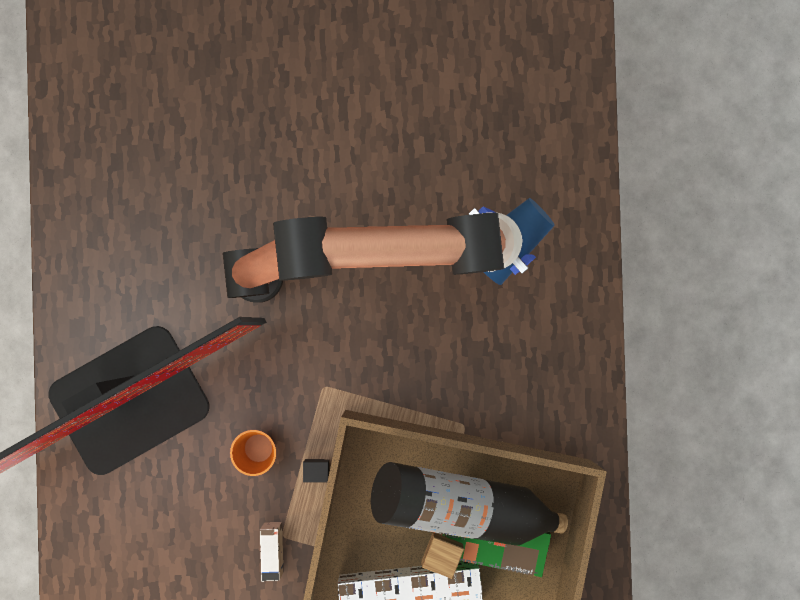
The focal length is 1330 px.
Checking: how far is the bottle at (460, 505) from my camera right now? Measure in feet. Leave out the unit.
6.2

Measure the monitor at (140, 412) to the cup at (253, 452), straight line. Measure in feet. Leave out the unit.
0.6

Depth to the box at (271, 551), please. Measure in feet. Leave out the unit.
6.7

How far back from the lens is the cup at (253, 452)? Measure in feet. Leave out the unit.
7.0

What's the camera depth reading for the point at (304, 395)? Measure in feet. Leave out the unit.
7.0

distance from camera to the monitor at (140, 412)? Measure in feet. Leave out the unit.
7.0

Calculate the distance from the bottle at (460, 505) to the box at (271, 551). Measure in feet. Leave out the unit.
1.1

